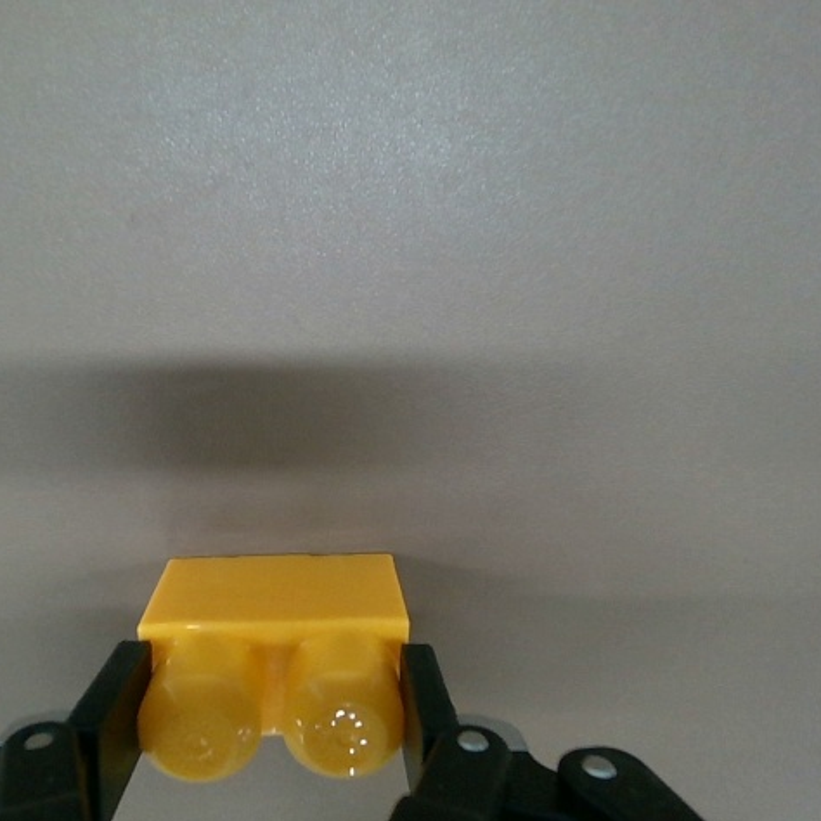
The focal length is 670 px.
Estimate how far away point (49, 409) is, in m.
0.173
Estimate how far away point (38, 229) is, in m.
0.163
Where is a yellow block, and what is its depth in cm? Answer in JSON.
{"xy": [271, 641], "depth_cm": 15.3}
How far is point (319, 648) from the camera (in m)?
0.148
